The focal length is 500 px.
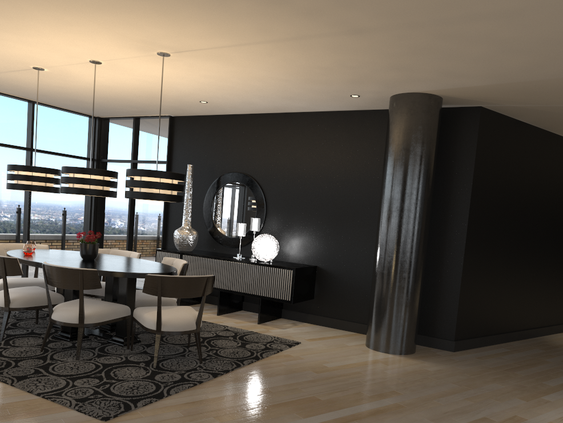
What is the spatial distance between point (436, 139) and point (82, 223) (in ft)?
19.1

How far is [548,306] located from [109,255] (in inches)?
233

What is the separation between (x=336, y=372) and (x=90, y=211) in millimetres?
5601

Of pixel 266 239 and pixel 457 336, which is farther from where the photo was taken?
pixel 266 239

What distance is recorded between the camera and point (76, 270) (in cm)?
414

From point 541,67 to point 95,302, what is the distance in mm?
4304

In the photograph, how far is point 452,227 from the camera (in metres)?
5.70

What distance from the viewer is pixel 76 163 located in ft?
27.0

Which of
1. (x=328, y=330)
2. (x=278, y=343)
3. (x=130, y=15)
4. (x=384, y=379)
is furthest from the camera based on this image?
(x=328, y=330)

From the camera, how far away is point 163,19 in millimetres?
3861

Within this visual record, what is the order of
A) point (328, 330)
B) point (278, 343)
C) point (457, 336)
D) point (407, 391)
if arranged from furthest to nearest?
point (328, 330)
point (457, 336)
point (278, 343)
point (407, 391)

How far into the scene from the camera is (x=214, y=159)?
7388 millimetres

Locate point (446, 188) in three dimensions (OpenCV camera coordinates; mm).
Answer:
(1862, -250, 5760)

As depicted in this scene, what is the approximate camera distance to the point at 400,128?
536cm

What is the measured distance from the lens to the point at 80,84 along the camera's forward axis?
6.19 meters

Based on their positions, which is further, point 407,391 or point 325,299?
point 325,299

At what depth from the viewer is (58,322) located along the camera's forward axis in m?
4.25

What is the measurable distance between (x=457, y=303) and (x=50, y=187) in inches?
183

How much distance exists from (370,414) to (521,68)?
3040mm

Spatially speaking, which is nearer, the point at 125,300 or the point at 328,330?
the point at 125,300

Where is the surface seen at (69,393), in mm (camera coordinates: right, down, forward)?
(-1486, 1270, 3416)

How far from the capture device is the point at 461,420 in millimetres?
3546

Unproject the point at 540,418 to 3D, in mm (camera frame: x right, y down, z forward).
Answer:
(1981, 1574, 3736)
